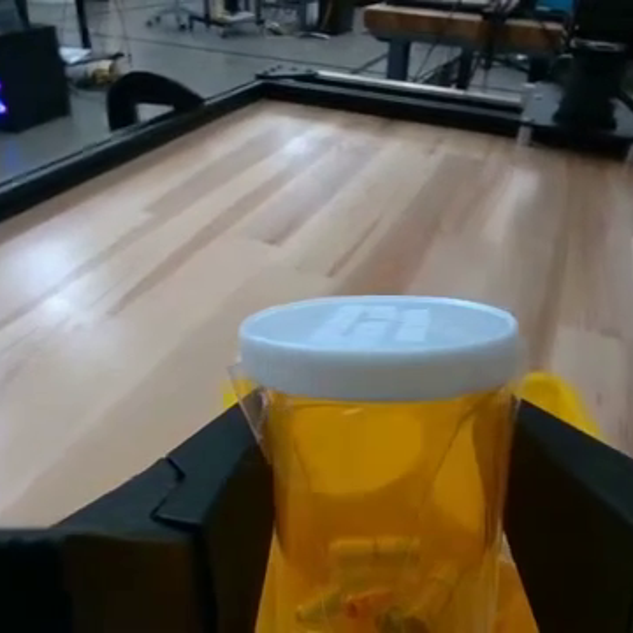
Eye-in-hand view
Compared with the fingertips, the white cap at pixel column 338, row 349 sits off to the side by 1cm to the left.
